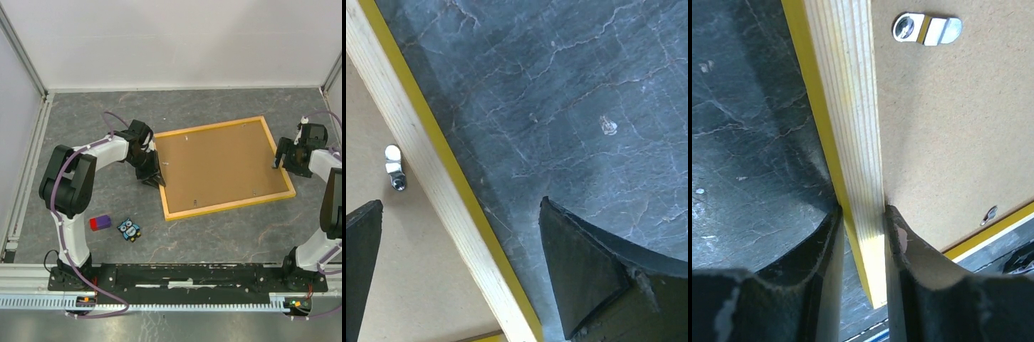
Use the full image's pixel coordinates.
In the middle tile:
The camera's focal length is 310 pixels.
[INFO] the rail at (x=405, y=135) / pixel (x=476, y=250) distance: 2.6 inches.
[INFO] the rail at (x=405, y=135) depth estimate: 5.1 inches.
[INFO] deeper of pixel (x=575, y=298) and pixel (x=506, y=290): Pixel (x=506, y=290).
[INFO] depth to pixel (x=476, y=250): 5.9 inches.
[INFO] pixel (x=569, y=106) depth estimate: 5.8 inches.
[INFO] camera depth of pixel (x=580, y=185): 6.3 inches.
